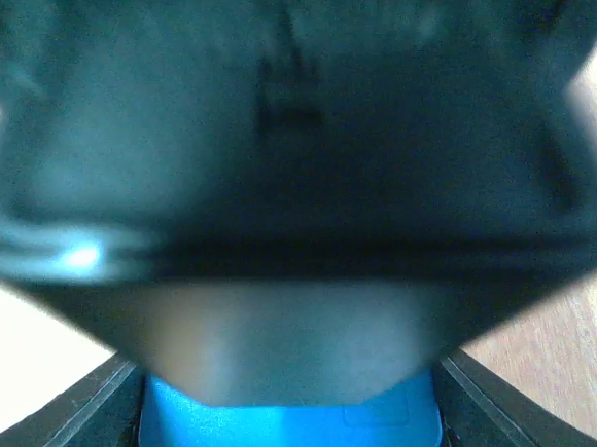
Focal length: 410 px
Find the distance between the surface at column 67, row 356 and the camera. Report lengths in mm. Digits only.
157

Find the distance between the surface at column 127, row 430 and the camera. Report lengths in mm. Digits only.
72

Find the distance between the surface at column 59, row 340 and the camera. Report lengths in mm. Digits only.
158

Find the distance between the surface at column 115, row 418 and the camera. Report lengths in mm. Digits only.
67

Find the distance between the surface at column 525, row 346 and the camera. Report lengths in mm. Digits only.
188

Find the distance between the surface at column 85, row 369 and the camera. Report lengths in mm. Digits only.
156

